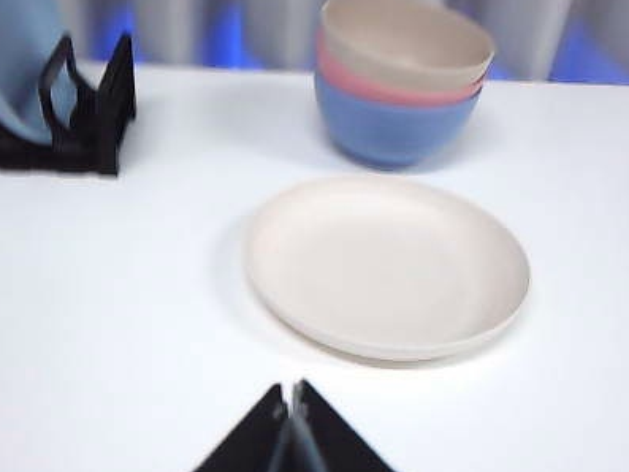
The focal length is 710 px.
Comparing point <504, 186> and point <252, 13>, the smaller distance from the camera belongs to point <504, 186>.
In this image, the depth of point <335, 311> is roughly 480 millimeters.
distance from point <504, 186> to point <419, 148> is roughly 91 millimeters
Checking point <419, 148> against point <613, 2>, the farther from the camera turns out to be point <613, 2>.
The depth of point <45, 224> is 541 millimeters.
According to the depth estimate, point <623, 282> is 542 millimeters from the camera.
